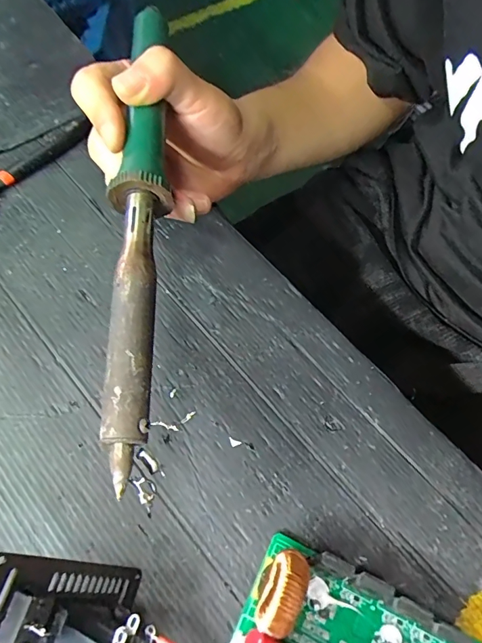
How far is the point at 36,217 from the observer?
0.301 metres

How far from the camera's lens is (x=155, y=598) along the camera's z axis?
0.213 metres

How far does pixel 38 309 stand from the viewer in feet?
0.901

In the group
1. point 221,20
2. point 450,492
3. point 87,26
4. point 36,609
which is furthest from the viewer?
point 221,20

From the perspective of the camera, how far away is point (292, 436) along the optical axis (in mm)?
249

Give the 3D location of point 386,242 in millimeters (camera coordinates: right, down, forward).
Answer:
(130, -70, 385)

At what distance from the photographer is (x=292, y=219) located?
1.431 feet

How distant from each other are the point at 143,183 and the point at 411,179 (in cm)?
29.3

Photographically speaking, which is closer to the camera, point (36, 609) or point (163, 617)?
point (36, 609)

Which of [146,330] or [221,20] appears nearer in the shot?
[146,330]

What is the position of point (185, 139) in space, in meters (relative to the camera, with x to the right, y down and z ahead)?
(-0.033, -0.109, 0.259)

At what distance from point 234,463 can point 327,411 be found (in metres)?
0.063

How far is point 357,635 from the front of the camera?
20.9 centimetres

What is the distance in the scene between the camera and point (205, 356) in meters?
0.265

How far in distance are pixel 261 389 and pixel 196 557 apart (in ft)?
0.322

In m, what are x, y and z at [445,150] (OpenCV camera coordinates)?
(0.159, -0.132, 0.338)

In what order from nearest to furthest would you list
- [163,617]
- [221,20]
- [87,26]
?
[163,617] < [87,26] < [221,20]

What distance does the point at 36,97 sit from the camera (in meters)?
0.346

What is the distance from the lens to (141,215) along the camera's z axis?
0.690ft

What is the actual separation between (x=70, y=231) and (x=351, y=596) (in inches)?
11.00

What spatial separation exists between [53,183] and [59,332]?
0.119 metres

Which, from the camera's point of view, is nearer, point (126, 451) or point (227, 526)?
point (126, 451)

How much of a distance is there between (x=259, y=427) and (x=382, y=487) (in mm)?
76
